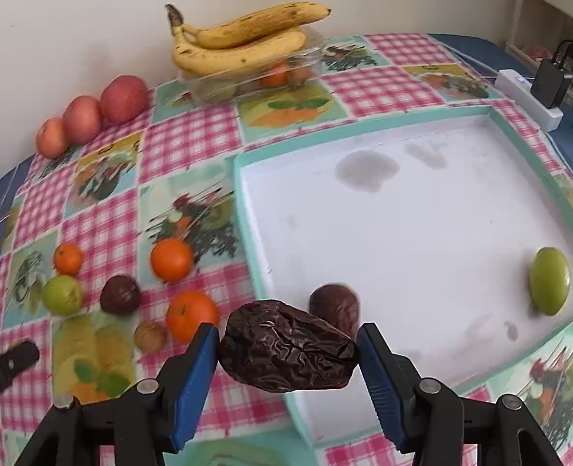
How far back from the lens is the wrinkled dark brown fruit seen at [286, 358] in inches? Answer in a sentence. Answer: I'd say 4 inches.
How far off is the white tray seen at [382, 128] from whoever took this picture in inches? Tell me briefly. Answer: Depth: 10 inches.
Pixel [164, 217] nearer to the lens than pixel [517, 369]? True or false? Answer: False
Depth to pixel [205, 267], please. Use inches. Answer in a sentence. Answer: Its depth is about 9 inches.
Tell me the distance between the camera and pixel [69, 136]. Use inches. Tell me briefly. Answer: 14 inches from the camera.
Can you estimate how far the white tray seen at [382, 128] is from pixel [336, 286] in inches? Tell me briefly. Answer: Roughly 7 inches.
